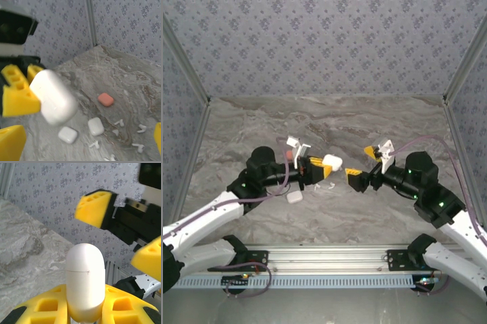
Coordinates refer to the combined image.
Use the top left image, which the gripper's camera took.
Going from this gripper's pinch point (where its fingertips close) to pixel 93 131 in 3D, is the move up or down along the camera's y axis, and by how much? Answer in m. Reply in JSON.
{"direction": "down", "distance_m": 0.124}

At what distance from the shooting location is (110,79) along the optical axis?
23.78 inches

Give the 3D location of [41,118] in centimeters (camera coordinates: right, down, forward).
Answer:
(-15.1, 14.4, 51.3)

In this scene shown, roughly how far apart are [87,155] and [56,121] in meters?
0.293

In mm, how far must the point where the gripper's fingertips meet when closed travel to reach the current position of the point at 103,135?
345

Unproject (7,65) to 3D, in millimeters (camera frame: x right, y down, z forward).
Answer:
(-85, -17, 157)

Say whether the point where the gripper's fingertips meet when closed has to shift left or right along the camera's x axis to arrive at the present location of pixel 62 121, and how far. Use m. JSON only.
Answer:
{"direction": "left", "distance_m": 0.025}

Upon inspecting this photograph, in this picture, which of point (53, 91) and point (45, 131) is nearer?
point (53, 91)

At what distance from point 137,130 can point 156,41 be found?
43.5 cm

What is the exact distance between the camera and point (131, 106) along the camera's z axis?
0.466 meters

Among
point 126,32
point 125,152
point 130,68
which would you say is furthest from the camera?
point 126,32

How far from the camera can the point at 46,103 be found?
13.4cm

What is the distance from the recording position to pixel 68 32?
82.6 centimetres

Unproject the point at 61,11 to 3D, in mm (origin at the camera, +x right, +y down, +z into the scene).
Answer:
(-107, -394, 747)

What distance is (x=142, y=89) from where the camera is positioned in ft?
1.698

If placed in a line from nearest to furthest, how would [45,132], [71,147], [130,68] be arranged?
1. [71,147]
2. [45,132]
3. [130,68]

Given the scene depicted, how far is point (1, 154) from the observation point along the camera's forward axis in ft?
0.239

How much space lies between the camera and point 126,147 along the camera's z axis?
1.186 feet

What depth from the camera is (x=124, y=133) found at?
0.393 m

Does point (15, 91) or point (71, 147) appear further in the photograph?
point (71, 147)

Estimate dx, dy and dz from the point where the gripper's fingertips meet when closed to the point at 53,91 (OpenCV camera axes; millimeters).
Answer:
(-33, -25, 36)

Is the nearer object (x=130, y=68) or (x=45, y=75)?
(x=45, y=75)

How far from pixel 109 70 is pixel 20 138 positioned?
0.606m

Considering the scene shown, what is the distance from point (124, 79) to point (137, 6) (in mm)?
345

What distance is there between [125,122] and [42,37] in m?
0.616

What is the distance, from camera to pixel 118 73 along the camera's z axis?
0.625m

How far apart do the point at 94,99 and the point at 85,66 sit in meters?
0.263
